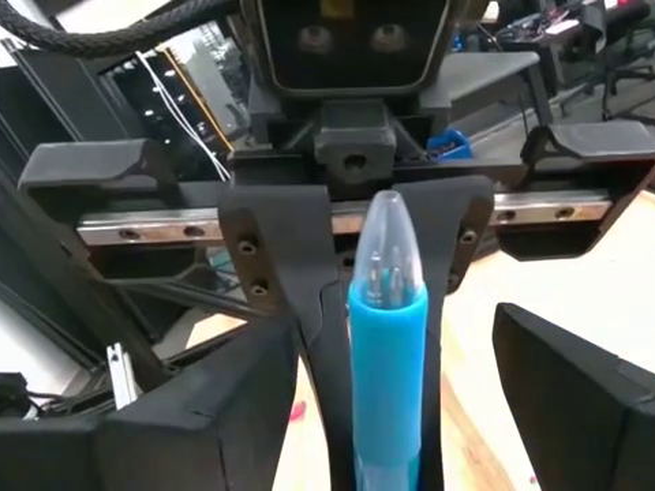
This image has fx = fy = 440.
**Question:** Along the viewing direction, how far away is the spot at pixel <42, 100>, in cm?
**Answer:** 239.2 cm

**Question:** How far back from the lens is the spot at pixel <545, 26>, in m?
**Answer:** 1.980 m

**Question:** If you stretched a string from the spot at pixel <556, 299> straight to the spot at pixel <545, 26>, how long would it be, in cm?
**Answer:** 201.4 cm

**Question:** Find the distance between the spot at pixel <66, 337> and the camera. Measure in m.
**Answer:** 2.840 m

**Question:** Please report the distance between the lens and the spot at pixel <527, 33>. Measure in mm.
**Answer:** 2059 mm

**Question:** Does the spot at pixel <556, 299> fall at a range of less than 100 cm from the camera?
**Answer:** yes

